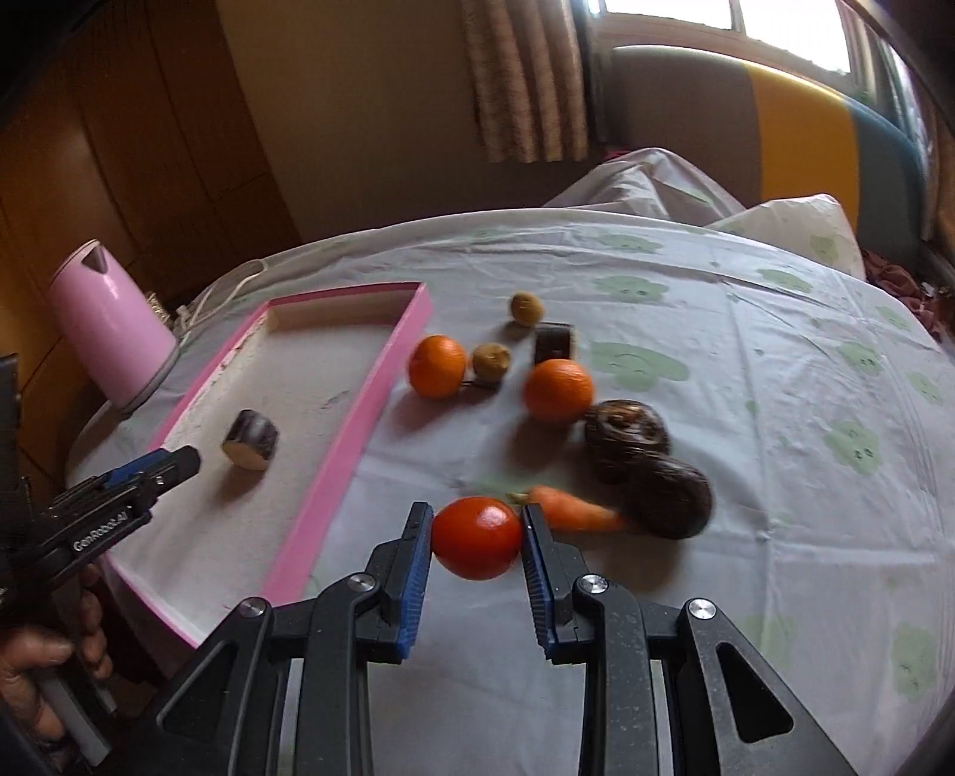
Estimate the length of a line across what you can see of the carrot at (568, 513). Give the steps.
True size ~ 1.6 cm
Edge pixels: (562, 530), (575, 496)
Size in the image = sqrt((575 - 562)**2 + (530 - 496)**2) = 36 px
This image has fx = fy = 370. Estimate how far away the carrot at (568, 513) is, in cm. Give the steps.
Depth = focal length * true size / size in the image = 370 * 1.6 / 36 = 16.4 cm
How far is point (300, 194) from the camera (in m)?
1.333
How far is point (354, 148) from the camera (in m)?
1.110
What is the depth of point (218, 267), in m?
1.122
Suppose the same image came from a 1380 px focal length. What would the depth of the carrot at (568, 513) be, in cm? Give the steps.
Depth = focal length * true size / size in the image = 1380 * 1.6 / 36 = 61.3 cm
